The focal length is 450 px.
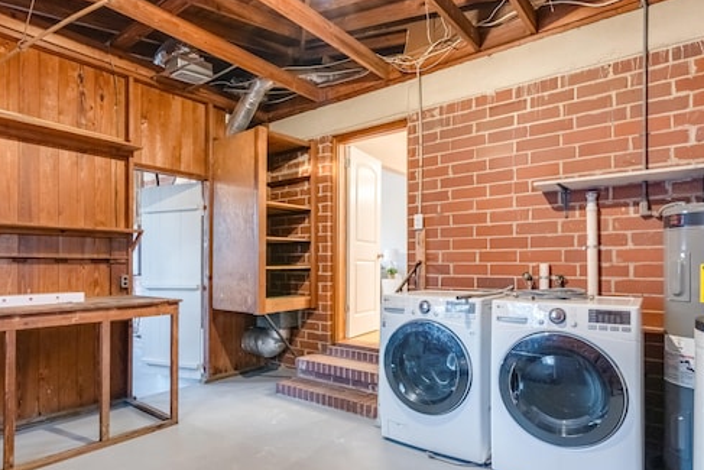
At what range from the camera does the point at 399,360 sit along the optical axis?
2787 millimetres

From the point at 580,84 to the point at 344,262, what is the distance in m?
2.34

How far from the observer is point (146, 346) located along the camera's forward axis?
4.71m

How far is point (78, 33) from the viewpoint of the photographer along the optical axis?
3345mm

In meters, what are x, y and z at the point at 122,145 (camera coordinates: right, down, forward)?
(-1.75, -0.68, 3.36)

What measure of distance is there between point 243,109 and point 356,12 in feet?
4.42

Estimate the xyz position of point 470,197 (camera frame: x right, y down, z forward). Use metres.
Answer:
(0.88, -0.27, 3.47)

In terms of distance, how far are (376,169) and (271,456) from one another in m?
3.15

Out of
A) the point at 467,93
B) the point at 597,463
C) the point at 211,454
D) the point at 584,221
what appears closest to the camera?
the point at 597,463

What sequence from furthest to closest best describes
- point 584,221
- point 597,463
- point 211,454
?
point 584,221
point 211,454
point 597,463

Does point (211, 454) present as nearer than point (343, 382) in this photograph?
Yes

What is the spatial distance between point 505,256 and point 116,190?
3.02 meters

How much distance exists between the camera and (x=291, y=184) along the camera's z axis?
4.70 meters

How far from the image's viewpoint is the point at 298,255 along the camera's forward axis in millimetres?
4605

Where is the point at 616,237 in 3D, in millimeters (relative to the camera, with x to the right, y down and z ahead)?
(1608, 26, 2878)

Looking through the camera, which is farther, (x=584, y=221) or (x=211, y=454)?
(x=584, y=221)

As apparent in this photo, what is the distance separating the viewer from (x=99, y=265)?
3.40 metres

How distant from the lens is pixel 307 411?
335 centimetres

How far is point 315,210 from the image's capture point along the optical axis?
4414 millimetres

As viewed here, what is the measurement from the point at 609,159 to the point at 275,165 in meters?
3.05

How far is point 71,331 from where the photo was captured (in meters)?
3.22

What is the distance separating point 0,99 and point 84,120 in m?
0.54
